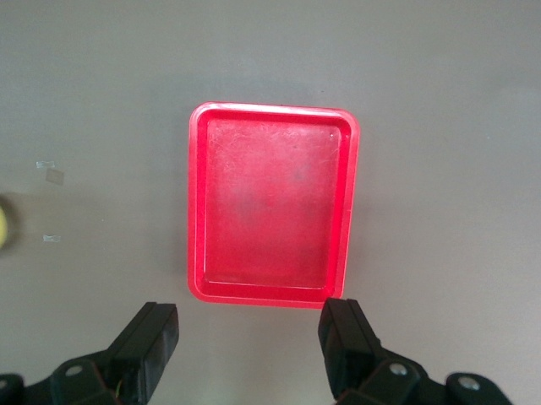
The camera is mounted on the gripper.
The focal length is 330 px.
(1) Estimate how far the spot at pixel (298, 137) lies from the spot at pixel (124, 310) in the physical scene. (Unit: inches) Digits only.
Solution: 17.6
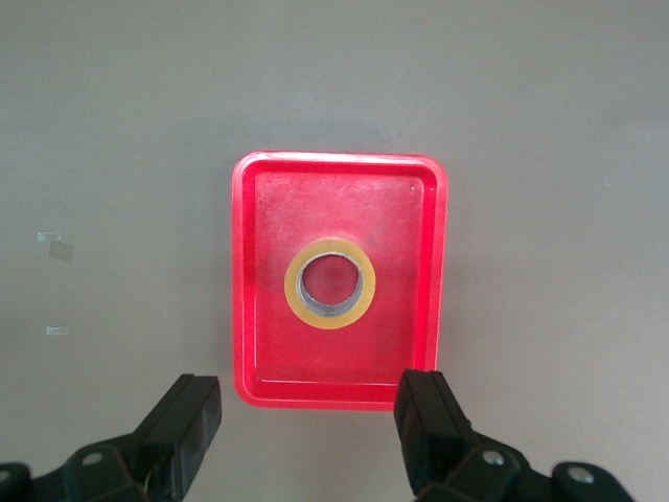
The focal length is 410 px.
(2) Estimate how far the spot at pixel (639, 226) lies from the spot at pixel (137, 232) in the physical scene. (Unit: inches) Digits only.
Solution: 26.3
